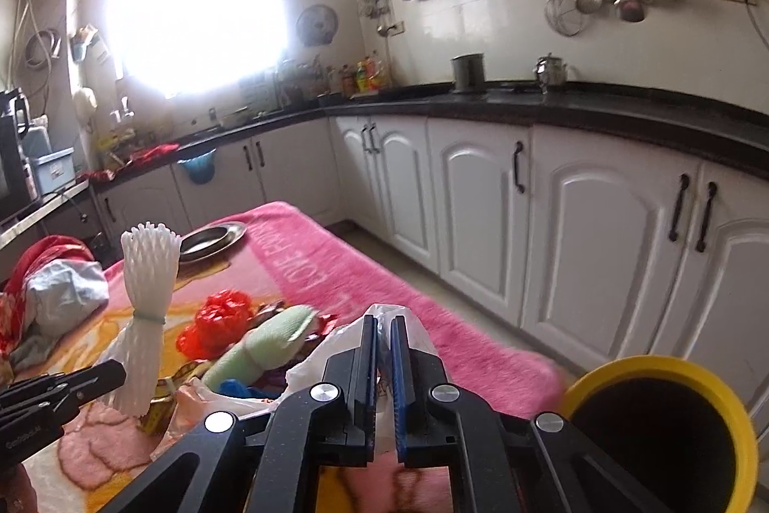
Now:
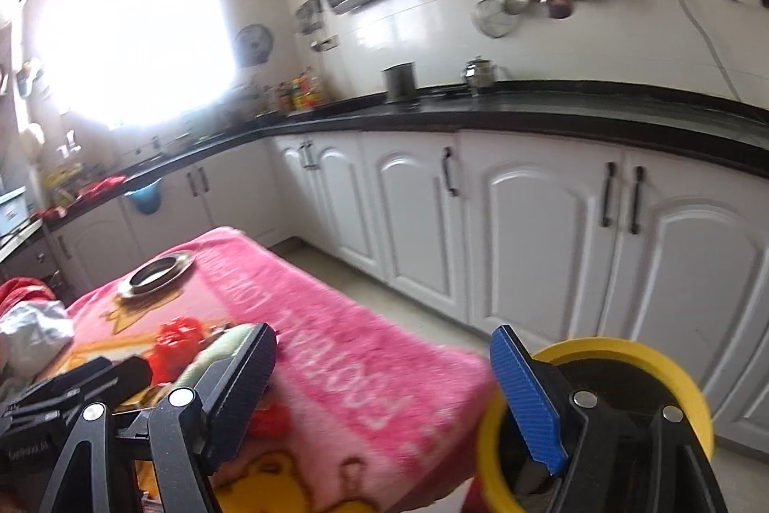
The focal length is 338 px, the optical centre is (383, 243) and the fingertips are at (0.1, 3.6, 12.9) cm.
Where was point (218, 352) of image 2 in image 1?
[271, 333]
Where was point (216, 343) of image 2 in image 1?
[268, 323]
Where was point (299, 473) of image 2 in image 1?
[346, 478]
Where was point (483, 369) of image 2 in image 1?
[554, 379]
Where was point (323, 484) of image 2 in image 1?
[372, 493]
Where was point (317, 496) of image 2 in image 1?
[364, 505]
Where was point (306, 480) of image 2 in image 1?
[354, 487]
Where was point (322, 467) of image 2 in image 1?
[374, 473]
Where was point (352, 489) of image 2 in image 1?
[405, 501]
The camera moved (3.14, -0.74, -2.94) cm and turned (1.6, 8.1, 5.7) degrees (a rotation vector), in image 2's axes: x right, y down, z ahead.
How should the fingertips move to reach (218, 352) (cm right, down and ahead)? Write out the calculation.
In image 1: (271, 333)
Lens distortion: too large to triangulate
Depth ≈ 26.4 cm
Right of the camera ≈ -14.8 cm
Down from the camera ≈ 9.7 cm
Offset = (right, down, depth) - fingertips = (-14.8, 9.7, 26.4) - (0.1, 3.6, 12.9) = (-14.9, 6.1, 13.5) cm
Between the fingers? no
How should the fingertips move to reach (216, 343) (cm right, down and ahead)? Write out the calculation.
In image 1: (268, 323)
Lens distortion: too large to triangulate
Depth ≈ 27.2 cm
Right of the camera ≈ -15.2 cm
Down from the camera ≈ 9.2 cm
Offset = (right, down, depth) - fingertips = (-15.2, 9.2, 27.2) - (0.1, 3.6, 12.9) = (-15.3, 5.6, 14.3) cm
Between the fingers? no
